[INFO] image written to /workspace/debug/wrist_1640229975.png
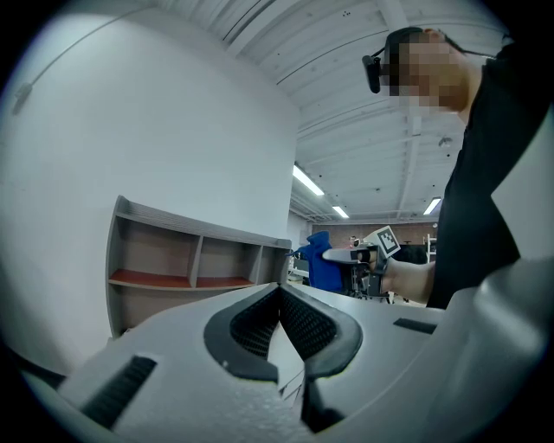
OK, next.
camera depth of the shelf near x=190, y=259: 48.9 cm
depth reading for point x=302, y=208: 454.2 cm
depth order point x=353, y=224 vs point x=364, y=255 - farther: Point x=353, y=224
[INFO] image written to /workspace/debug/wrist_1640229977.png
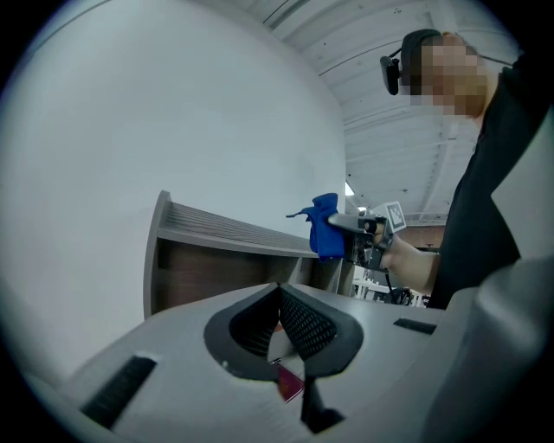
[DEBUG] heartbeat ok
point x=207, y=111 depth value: 28.6 cm
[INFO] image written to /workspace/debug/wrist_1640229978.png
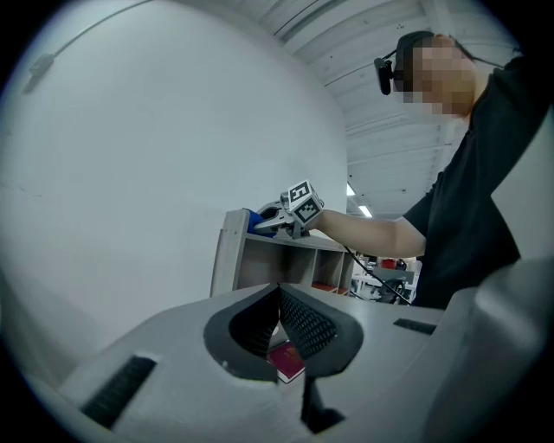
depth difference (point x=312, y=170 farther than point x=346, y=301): 63.9 cm
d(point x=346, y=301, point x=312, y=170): 74.0 cm
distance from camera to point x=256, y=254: 46.1 cm
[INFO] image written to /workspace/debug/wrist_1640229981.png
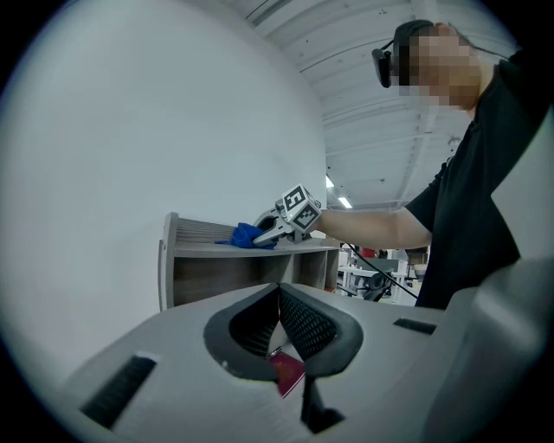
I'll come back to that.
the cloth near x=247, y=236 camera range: 32.3 cm
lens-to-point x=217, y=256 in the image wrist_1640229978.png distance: 35.8 cm
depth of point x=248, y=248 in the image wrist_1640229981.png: 32.0 cm
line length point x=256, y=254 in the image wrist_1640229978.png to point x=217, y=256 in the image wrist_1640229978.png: 14.5 cm
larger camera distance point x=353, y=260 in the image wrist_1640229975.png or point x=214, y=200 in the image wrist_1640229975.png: Point x=214, y=200 in the image wrist_1640229975.png
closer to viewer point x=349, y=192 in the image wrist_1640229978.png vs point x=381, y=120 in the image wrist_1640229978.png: Point x=381, y=120 in the image wrist_1640229978.png
